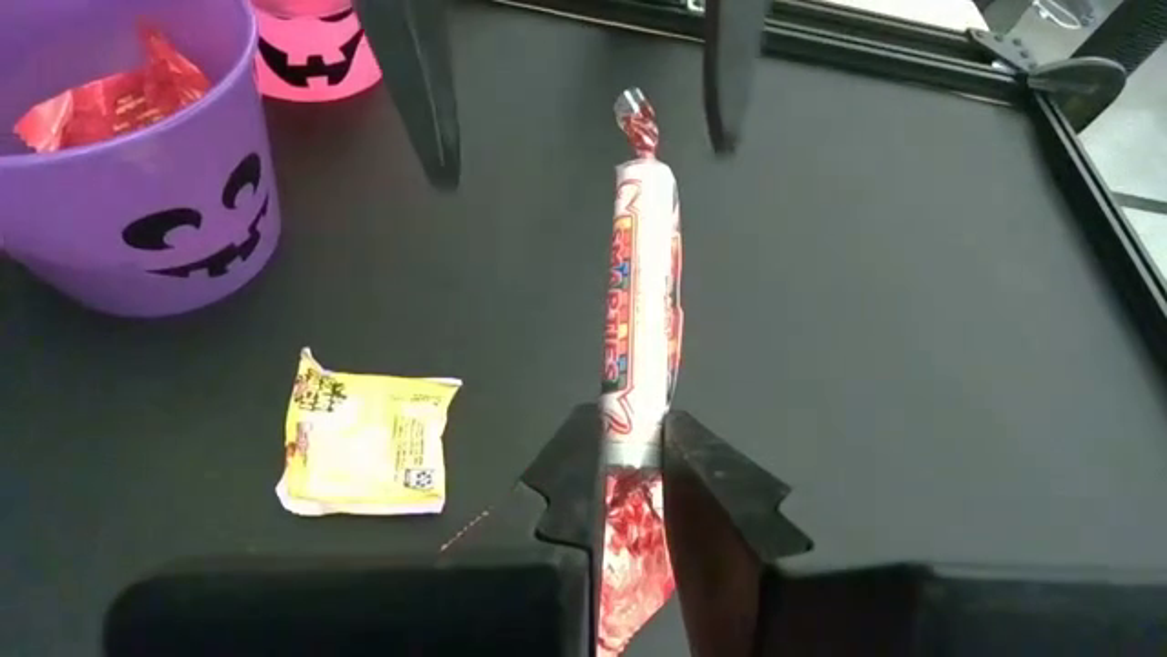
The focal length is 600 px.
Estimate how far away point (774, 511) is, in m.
0.067
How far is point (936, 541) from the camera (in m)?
0.298
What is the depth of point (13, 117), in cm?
26.7
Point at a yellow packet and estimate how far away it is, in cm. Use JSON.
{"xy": [367, 418], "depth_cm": 26.4}
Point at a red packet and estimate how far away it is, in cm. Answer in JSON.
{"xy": [132, 99], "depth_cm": 25.7}
